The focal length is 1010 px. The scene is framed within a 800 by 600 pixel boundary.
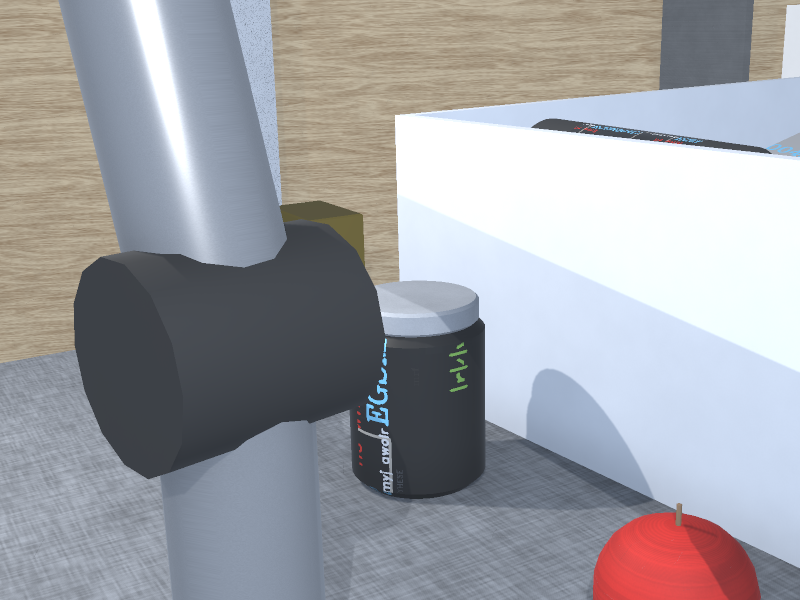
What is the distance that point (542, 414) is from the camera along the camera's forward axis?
0.705 m

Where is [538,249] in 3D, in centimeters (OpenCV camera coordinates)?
(9.3, -3.4, 67.8)

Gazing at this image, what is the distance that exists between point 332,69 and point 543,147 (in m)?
2.843

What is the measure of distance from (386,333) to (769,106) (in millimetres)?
616

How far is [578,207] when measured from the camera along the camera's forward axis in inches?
25.19

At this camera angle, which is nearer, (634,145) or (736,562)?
(736,562)

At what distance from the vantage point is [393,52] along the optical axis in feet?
11.178

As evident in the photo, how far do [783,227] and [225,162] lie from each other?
1.021ft

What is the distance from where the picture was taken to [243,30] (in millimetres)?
2677

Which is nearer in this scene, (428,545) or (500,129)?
(428,545)

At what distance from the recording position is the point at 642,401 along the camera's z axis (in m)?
0.624

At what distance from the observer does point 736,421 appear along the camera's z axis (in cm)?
56.7

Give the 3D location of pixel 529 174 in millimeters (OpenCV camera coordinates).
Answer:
(86, -83, 672)

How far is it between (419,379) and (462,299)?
0.196 ft

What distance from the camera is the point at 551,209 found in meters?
0.661

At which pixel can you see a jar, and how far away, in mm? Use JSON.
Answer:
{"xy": [424, 394], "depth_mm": 615}

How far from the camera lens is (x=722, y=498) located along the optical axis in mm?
586
